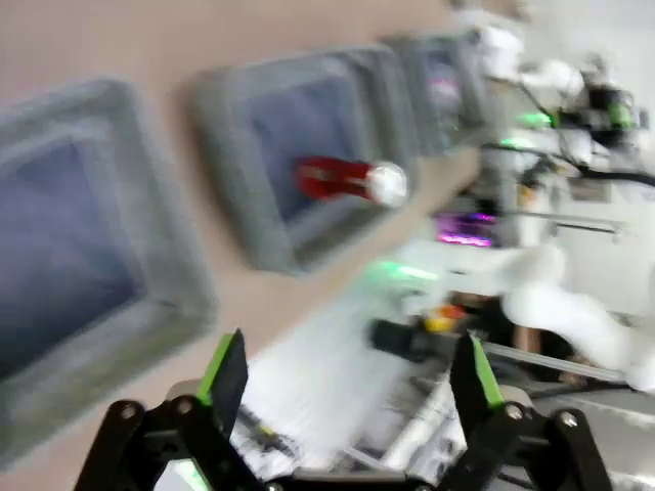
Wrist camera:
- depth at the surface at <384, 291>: 89.8 cm
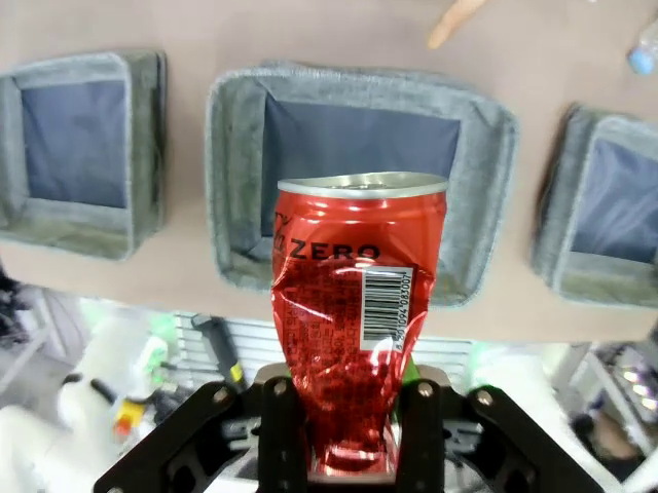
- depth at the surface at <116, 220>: 41.9 cm
